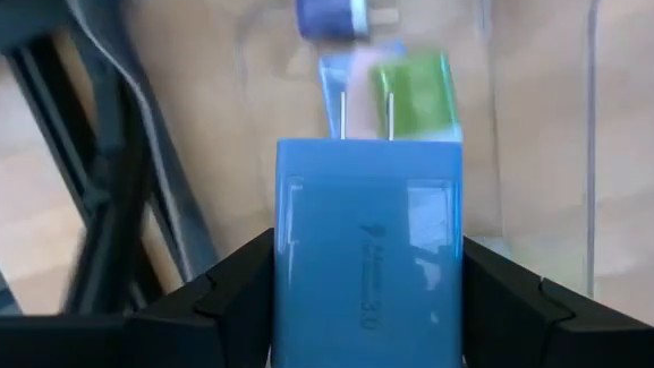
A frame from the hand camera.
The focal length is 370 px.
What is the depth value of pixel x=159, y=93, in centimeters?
24.0cm
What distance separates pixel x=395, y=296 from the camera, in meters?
0.087m
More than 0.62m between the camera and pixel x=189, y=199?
no
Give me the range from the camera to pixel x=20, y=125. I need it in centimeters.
26.1cm
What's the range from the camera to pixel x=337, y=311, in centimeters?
8.7cm
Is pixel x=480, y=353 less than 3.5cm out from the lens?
no
